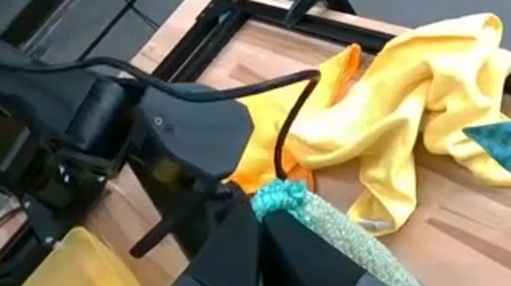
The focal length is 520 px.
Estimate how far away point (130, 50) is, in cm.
275.3
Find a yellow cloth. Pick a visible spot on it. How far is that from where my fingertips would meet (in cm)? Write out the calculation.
Where the fingertips would meet: at (264, 230), depth ~ 10.9 cm
Yellow cloth: at (437, 73), depth ~ 44.2 cm
Forward = object depth - fingertip depth = 44.2 - 10.9 = 33.3 cm
Right of the fingertips ~ 18.0 cm
Down from the fingertips ~ -7.7 cm
Straight-line distance = sqrt(forward**2 + right**2 + down**2) = sqrt(33.3**2 + 18.0**2 + (-7.7)**2) = 38.6 cm
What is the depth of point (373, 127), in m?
0.475
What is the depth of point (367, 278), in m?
0.073
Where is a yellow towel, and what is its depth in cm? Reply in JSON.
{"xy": [270, 105], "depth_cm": 59.7}
